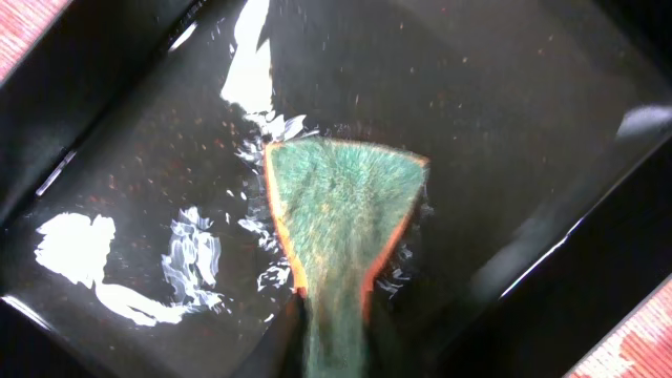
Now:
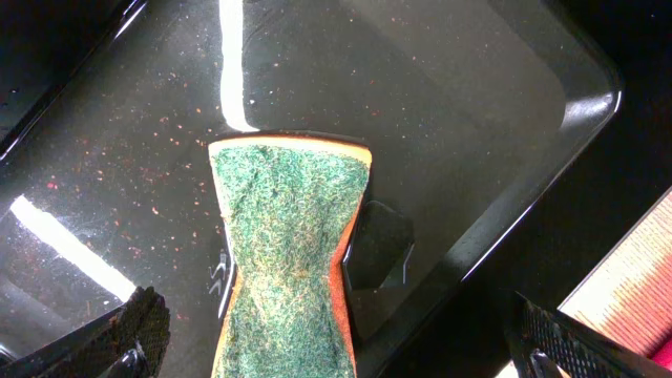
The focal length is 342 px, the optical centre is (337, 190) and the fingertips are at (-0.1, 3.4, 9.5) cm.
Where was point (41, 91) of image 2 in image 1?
[98, 108]
